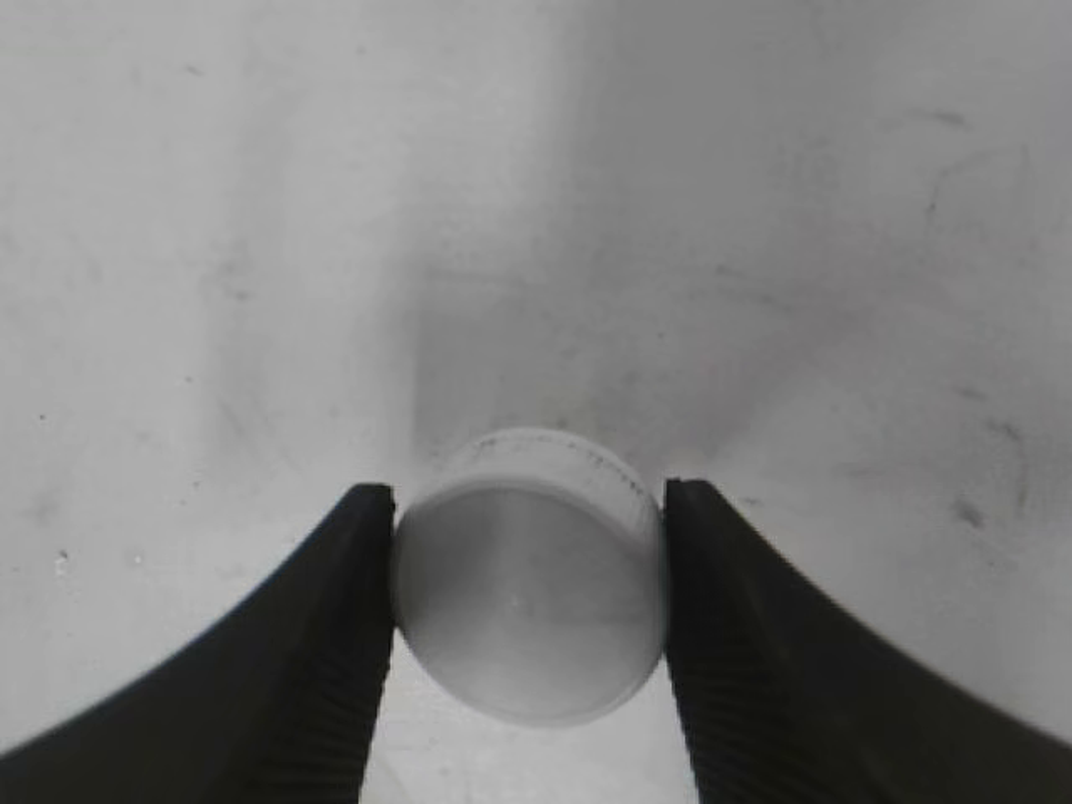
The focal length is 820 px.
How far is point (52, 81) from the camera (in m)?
0.136
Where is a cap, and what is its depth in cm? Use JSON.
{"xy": [530, 575], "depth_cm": 11.2}
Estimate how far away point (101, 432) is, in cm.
14.9
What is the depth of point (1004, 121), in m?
0.124
